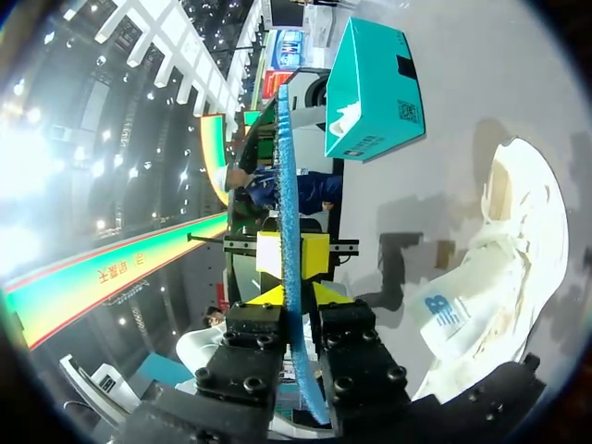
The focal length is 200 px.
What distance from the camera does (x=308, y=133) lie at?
2.494m

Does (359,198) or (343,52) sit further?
(359,198)

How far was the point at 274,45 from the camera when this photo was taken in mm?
5261

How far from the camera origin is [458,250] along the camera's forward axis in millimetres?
214

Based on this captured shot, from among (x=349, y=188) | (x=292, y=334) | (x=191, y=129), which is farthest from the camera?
(x=191, y=129)

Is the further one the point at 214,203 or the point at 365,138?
the point at 214,203

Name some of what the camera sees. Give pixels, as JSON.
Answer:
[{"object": "insole", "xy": [285, 184]}]

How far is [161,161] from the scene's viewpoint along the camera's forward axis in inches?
185.58

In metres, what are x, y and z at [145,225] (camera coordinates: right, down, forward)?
(-4.395, 0.330, 4.405)

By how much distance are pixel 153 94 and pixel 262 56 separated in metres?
4.502

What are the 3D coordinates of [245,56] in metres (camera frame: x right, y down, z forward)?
(-2.143, -6.422, 5.910)

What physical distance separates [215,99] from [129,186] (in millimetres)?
4462

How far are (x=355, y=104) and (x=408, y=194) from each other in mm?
254

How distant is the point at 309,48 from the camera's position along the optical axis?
4.806 meters

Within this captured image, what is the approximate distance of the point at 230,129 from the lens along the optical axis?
6.186 m

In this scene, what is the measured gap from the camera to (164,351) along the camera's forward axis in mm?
4172

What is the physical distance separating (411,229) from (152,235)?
6137mm

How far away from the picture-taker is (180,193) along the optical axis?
5.676 metres
